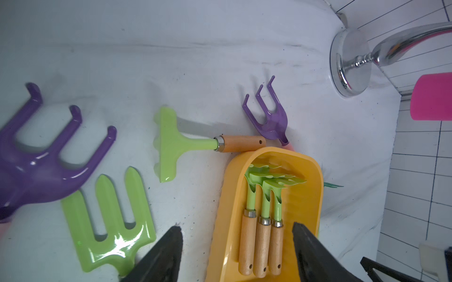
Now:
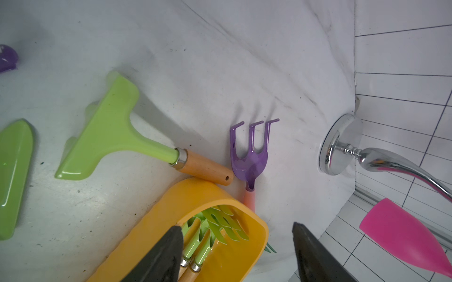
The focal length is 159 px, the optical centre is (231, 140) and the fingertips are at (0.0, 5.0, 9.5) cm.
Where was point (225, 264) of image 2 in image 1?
[299, 212]
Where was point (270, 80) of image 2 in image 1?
[252, 54]
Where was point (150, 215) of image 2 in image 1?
[222, 195]
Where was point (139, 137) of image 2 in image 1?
[189, 139]
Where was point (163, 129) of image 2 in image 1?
[199, 132]
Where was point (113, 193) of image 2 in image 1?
[193, 191]
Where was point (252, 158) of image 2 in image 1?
[273, 119]
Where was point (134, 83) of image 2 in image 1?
[170, 108]
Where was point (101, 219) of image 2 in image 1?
[195, 212]
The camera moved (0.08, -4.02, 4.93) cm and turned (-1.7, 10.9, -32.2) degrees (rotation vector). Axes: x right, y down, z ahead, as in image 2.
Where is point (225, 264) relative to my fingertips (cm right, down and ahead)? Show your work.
In image 1: (299, 212)
Lens distortion: small
Without the rotation = (299, 212) rotated by (1.7, -10.9, 32.2) degrees = (222, 220)
Parallax in y = 220 − 264 = -44 px
Pixels from centre = 220 − 140 = 80 px
Depth = (focal length × move down − pixels from centre × move ahead) / parallax = (159 × (-4.02) − 80 × 4.93) / (-44) = (-639.18 − 394.4) / (-44) = -1033.58 / (-44) = 23.5 cm
Right of the camera ≈ -0.9 cm
Down from the camera ≈ 17.2 cm
Offset = (right, down, depth) − fingertips = (-0.9, 17.2, 23.5) − (0.0, 5.0, 9.5) = (-0.9, 12.2, 14.0) cm
Is that point where the fingertips would close? no
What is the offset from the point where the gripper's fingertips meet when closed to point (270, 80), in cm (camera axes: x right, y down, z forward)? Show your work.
In image 1: (252, 54)
Lens distortion: small, but non-square pixels can throw off triangulation
Estimated depth ≈ 22.2 cm
Right of the camera ≈ 5.5 cm
Down from the camera ≈ -7.9 cm
Offset = (right, down, depth) − fingertips = (5.5, -7.9, 22.2) − (0.0, 5.0, 9.5) = (5.5, -12.9, 12.7) cm
Is that point where the fingertips would close? no
